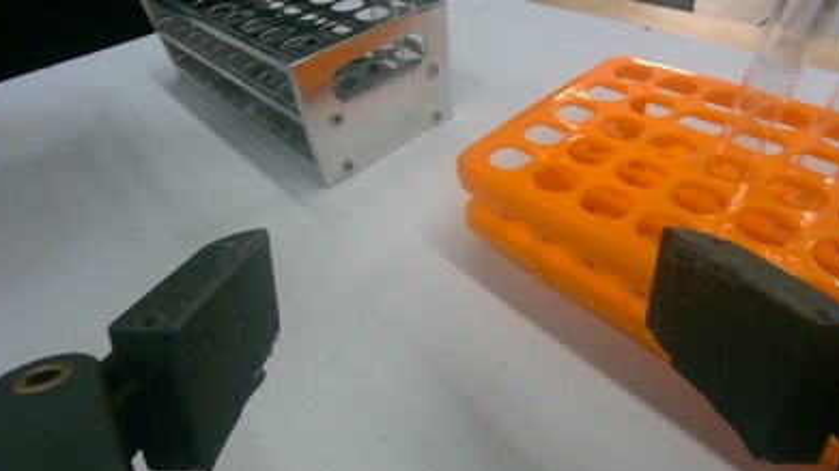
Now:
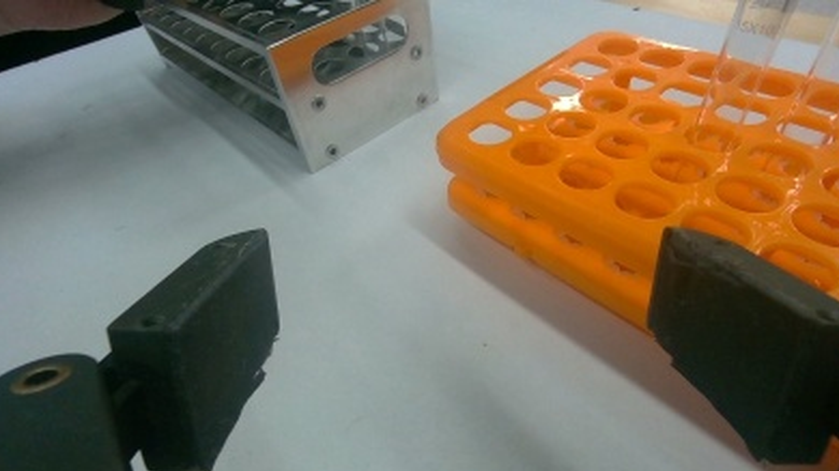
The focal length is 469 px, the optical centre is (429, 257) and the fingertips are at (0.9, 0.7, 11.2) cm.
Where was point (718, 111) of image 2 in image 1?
[736, 141]
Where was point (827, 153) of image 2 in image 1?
out of view
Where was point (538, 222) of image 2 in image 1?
[556, 246]
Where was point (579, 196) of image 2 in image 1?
[600, 224]
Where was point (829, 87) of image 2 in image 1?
out of view
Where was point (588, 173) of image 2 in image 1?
[608, 201]
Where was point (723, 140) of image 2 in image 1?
[740, 170]
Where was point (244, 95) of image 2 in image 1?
[256, 105]
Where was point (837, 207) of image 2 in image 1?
out of view
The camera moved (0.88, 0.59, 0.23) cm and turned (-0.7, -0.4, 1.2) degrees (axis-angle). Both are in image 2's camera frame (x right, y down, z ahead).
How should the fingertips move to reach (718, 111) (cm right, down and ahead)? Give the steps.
Match in image 1: (736, 141)
Lens distortion: small
Without the rotation = (736, 141) rotated by (0.7, 0.4, -1.2) degrees = (739, 128)
Shift in x = 739 − 718 = 21 px
Pixels from centre = 739 − 429 = 310 px
Depth = (focal length × move right − pixels from centre × move ahead) / shift = (469 × 0.88 − 310 × 0.23) / 21 = (412.72 − 71.3) / 21 = 341.42 / 21 = 16.3 cm
Right of the camera = (x − centre x) × depth / focal length = (718 − 429) × 16.3 / 469 = 10.0 cm
Down from the camera = (y − centre y) × depth / focal length = (111 − 257) × 16.3 / 469 = -5.1 cm
From the fingertips = (right, down, depth) − fingertips = (10.0, -5.1, 16.3) − (0.9, 0.7, 11.2) = (9.1, -5.8, 5.1) cm
Between the fingers? no
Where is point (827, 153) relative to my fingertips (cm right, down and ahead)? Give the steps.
Match in image 1: out of view, so can't triangulate
Depth ≈ 15.4 cm
Right of the camera = (x − centre x) × depth / focal length = (827 − 429) × 15.4 / 469 = 13.1 cm
Down from the camera = (y − centre y) × depth / focal length = (153 − 257) × 15.4 / 469 = -3.4 cm
From the fingertips = (right, down, depth) − fingertips = (13.1, -3.4, 15.4) − (0.9, 0.7, 11.2) = (12.2, -4.1, 4.2) cm
Between the fingers? no
